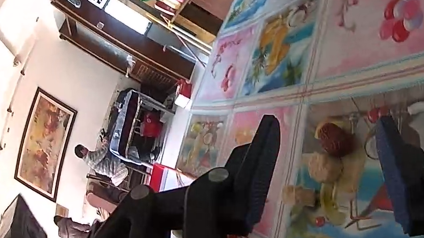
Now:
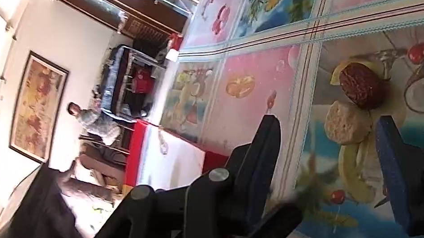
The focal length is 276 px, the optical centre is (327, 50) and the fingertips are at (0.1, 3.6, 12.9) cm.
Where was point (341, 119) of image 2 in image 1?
[319, 164]
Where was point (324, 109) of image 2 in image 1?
[308, 156]
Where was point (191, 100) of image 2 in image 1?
[204, 148]
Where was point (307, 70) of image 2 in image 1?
[297, 126]
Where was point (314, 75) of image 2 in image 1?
[303, 131]
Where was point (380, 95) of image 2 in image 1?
[347, 146]
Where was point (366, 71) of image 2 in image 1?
[336, 129]
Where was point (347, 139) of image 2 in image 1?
[324, 179]
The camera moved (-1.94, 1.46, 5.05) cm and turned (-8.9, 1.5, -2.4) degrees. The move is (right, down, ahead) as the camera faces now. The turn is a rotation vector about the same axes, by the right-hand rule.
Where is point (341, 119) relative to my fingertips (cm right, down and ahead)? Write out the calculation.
Same point in image 1: (319, 164)
Lens distortion: small
With the camera's turn undone = (319, 164) rotated by (8.9, -1.5, 2.4) degrees = (309, 116)
Shift in x = 309 - 341 = -32 px
Pixels from centre = 309 - 327 = -18 px
Depth = (focal length * move right - pixels from centre * move ahead) / shift = (276 * (-1.94) - (-18) * 5.05) / (-32) = (-535.44 - (-90.9)) / (-32) = -444.54 / (-32) = 13.9 cm
Right of the camera = (x - centre x) * depth / focal length = (341 - 327) * 13.9 / 276 = 0.7 cm
Down from the camera = (y - centre y) * depth / focal length = (119 - 50) * 13.9 / 276 = 3.5 cm
From the fingertips = (right, down, depth) - fingertips = (0.7, 3.5, 13.9) - (0.1, 3.6, 12.9) = (0.6, -0.1, 1.0) cm
Between the fingers? maybe
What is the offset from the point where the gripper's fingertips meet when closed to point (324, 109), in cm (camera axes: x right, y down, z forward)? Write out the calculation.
Same point in image 1: (308, 156)
Lens distortion: small
With the camera's turn undone = (308, 156) rotated by (8.9, -1.5, 2.4) degrees = (298, 108)
Shift in x = 298 - 324 = -26 px
Pixels from centre = 298 - 327 = -29 px
Depth = (focal length * move right - pixels from centre * move ahead) / shift = (276 * (-1.94) - (-29) * 5.05) / (-26) = (-535.44 - (-146.45)) / (-26) = -388.99 / (-26) = 15.0 cm
Right of the camera = (x - centre x) * depth / focal length = (324 - 327) * 15.0 / 276 = -0.2 cm
Down from the camera = (y - centre y) * depth / focal length = (109 - 50) * 15.0 / 276 = 3.2 cm
From the fingertips = (right, down, depth) - fingertips = (-0.2, 3.2, 15.0) - (0.1, 3.6, 12.9) = (-0.3, -0.4, 2.1) cm
Between the fingers? no
